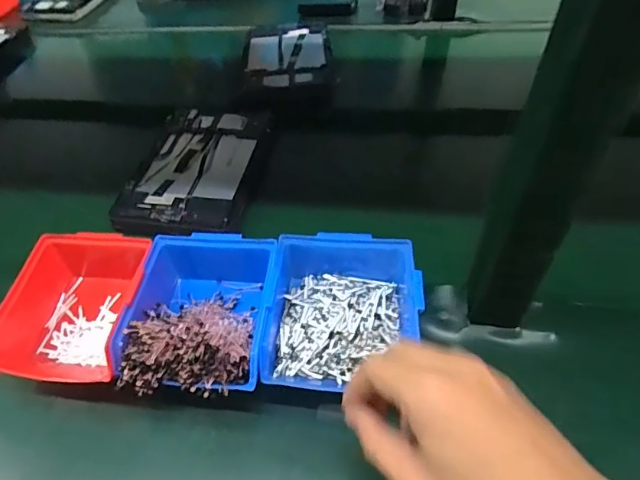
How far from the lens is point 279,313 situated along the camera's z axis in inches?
16.38

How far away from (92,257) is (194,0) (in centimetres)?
81.2

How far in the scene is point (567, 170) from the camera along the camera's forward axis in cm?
30.8

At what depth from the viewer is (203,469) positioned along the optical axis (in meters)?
0.358

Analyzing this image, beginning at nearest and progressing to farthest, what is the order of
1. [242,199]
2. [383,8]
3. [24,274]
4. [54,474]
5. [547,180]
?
[547,180]
[54,474]
[24,274]
[242,199]
[383,8]

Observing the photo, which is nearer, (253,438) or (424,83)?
(253,438)

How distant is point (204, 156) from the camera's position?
59.8 centimetres

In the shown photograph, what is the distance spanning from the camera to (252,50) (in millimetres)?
810

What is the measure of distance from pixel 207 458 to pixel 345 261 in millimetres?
218

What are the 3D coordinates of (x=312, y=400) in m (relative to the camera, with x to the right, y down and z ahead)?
(-0.007, 0.133, 0.384)

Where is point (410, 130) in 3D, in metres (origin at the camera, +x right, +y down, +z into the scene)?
(0.177, -0.218, 0.935)

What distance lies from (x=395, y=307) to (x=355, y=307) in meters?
0.036

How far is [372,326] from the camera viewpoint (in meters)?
0.411

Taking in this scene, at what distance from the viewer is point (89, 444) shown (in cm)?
36.4

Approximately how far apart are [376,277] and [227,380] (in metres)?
0.185

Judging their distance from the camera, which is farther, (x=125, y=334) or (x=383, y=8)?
(x=383, y=8)

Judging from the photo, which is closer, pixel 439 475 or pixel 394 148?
pixel 439 475

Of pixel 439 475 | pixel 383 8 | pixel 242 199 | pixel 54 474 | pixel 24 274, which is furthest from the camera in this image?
pixel 383 8

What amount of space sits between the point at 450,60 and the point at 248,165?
1.837ft

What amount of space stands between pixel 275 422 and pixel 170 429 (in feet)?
0.288

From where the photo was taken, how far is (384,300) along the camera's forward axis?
1.431ft

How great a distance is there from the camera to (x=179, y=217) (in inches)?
20.34

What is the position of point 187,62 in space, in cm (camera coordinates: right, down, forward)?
(-34.3, -45.9, 116.2)
